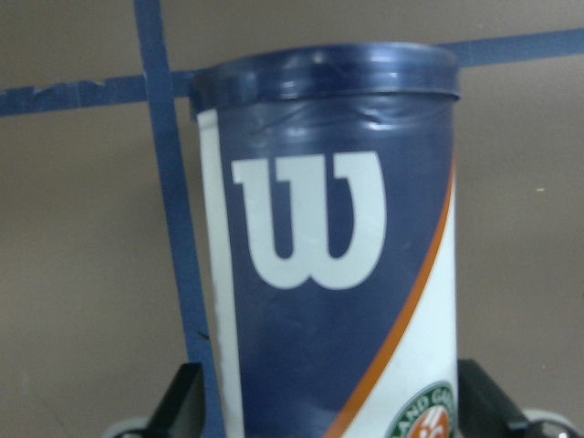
Prompt: depth of the can near (328, 229)
(in cm) Reply in plain English.
Response: That's 9.6 centimetres.

Prompt: The spot at (109, 261) closer than the spot at (385, 361)? Yes or no?
Response: No

Prompt: The spot at (524, 367) — depth? (in cm) Reply in plain English.
Response: 18.4 centimetres or so.

Prompt: Say the depth of the spot at (57, 417). (in cm) Reply in plain English.
Response: Approximately 17.8 centimetres.

Prompt: farther from camera: the spot at (168, 25) or the spot at (311, 54)? Reply in plain English.
Response: The more distant is the spot at (168, 25).

